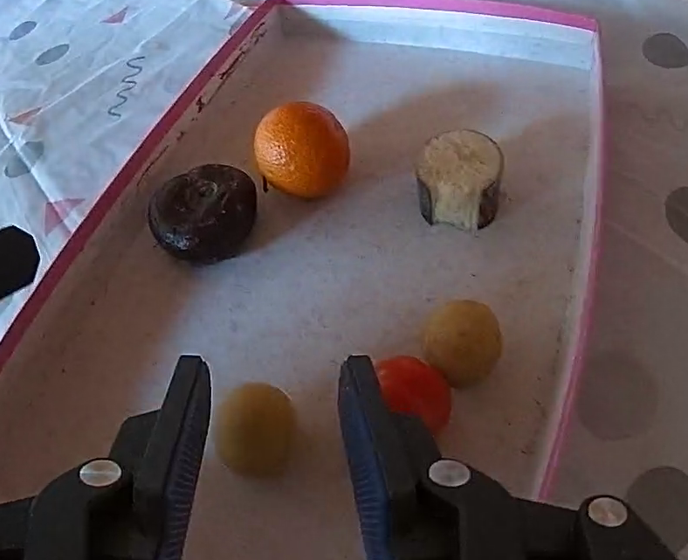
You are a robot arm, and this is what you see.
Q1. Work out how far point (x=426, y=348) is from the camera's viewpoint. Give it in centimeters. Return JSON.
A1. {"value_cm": 16.3}

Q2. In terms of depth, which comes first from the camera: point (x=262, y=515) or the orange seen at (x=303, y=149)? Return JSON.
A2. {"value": "point (x=262, y=515)"}

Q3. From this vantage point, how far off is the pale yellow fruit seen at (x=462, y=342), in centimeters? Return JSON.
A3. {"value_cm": 15.6}

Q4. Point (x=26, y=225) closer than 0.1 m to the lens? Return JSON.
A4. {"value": false}

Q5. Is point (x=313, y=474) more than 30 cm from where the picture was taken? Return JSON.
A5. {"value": false}

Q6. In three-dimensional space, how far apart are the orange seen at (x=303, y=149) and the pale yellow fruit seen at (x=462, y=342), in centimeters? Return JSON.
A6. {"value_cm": 9.3}

